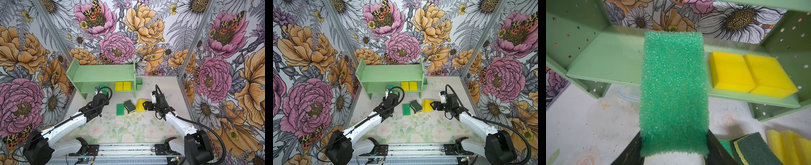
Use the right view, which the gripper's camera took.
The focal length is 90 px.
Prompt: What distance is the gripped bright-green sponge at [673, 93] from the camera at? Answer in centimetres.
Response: around 8.5 cm

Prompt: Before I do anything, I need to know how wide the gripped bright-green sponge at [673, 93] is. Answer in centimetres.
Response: around 6.2 cm

